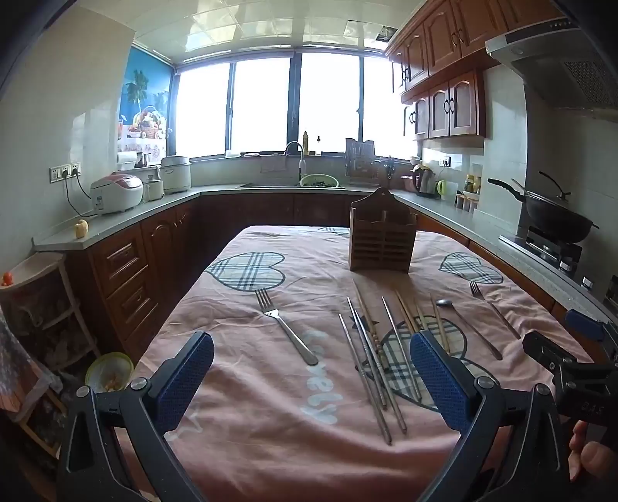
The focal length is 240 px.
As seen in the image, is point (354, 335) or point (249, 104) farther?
point (249, 104)

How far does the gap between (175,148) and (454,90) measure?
293.5 centimetres

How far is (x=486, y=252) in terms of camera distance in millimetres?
668

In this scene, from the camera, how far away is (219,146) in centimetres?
239.7

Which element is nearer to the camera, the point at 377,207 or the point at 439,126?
the point at 377,207

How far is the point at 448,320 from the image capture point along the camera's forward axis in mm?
366

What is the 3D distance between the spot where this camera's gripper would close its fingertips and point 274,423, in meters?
0.157

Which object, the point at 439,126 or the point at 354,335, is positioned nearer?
the point at 354,335

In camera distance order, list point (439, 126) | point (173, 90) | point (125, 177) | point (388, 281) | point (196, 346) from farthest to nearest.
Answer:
point (173, 90) → point (439, 126) → point (125, 177) → point (388, 281) → point (196, 346)

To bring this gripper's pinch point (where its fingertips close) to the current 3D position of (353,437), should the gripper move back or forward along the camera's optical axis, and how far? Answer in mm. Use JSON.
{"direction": "forward", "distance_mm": 61}

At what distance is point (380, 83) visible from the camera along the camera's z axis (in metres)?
2.115

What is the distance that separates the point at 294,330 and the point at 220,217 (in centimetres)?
165.9

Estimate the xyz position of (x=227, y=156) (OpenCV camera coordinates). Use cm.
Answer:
(-89.1, -114.5, 226.6)

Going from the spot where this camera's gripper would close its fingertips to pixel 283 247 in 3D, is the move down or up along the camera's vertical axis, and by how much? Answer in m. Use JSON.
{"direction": "up", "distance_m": 0.081}

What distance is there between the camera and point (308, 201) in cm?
175.3

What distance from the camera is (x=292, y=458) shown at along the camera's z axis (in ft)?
0.562

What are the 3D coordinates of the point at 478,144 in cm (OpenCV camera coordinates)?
(117.0, -83.4, 121.4)

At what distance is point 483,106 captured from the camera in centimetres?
88.5

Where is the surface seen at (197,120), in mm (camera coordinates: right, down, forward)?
(-1349, -1711, 2256)

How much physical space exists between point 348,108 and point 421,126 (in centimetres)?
92.7

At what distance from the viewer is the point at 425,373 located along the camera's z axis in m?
0.090

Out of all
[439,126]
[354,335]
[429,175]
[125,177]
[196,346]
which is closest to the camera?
[196,346]

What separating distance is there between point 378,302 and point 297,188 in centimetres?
145.3

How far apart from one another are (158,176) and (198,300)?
186.5 centimetres

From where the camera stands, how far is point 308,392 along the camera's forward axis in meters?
0.252

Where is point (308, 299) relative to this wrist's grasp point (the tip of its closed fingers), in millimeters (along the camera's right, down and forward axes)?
(-5, 31, 306)

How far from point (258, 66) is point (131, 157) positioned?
1.752m
